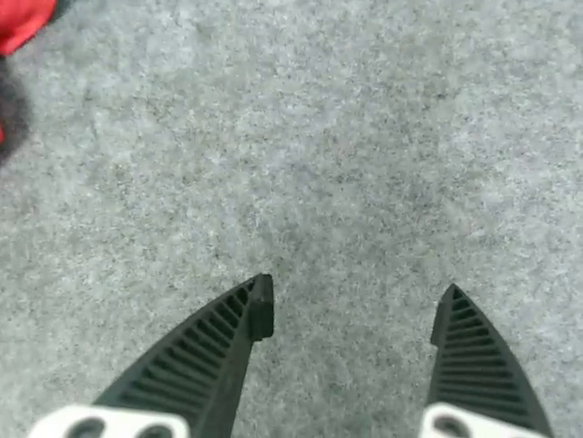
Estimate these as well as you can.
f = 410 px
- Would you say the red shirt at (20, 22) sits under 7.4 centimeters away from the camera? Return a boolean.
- false
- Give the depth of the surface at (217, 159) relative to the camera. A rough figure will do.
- 16 centimeters
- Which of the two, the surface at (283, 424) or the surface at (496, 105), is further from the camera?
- the surface at (496, 105)
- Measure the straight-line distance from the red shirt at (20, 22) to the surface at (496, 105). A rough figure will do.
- 20 centimeters
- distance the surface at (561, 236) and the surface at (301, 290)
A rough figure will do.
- 10 centimeters
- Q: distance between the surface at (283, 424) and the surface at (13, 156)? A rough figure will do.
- 14 centimeters
